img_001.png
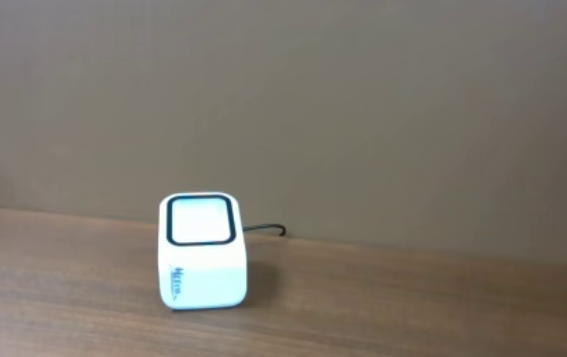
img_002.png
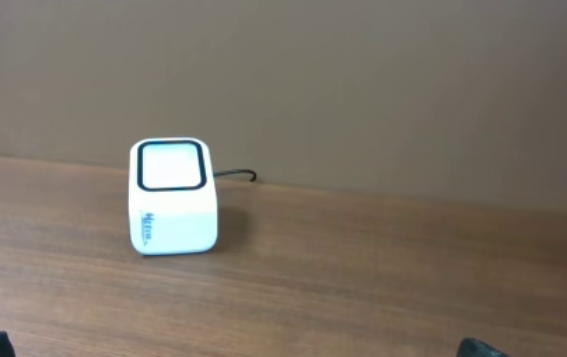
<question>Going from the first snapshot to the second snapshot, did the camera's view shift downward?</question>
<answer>yes</answer>
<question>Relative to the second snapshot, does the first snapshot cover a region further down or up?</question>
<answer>up</answer>
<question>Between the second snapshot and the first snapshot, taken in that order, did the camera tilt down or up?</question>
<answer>up</answer>
